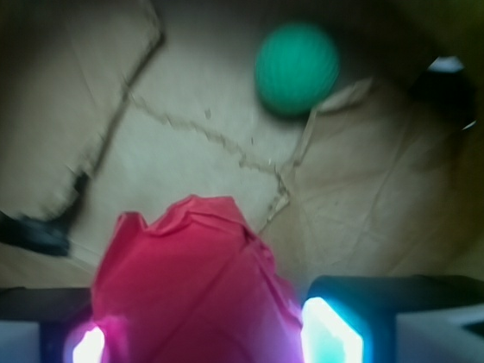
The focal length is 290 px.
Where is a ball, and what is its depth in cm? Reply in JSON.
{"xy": [297, 68], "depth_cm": 12.2}
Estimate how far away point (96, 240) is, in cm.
17.0
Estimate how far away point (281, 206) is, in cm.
16.2
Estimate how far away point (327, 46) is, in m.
0.121
